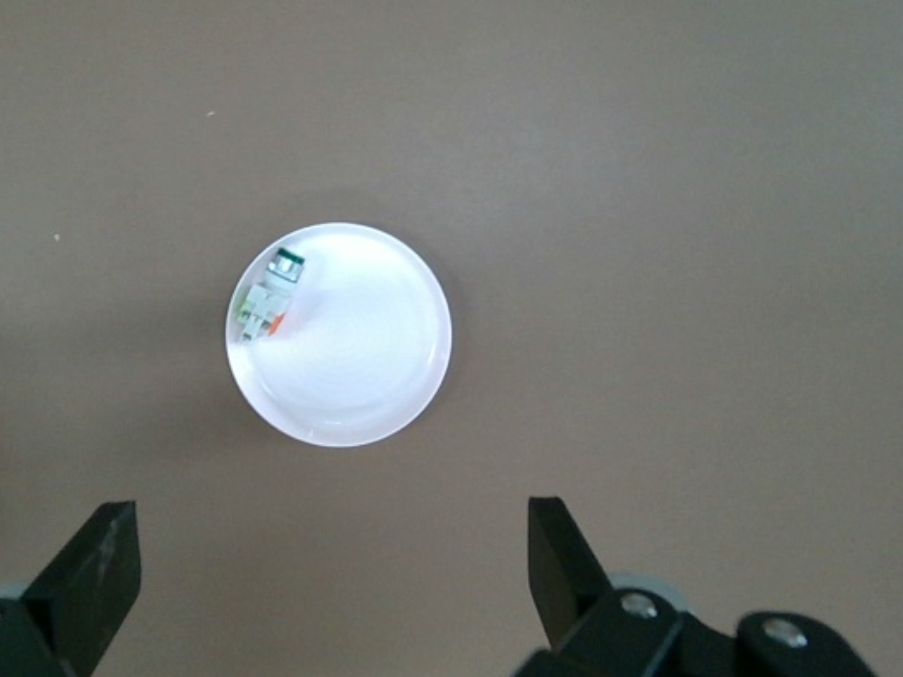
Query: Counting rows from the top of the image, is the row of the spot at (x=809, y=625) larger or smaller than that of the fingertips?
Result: larger
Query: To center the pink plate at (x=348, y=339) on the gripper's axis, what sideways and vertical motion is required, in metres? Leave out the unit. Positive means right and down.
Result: -0.009, 0.043
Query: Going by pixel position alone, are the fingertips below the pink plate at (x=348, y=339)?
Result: yes
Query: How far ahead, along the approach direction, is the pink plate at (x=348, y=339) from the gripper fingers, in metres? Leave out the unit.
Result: 0.390
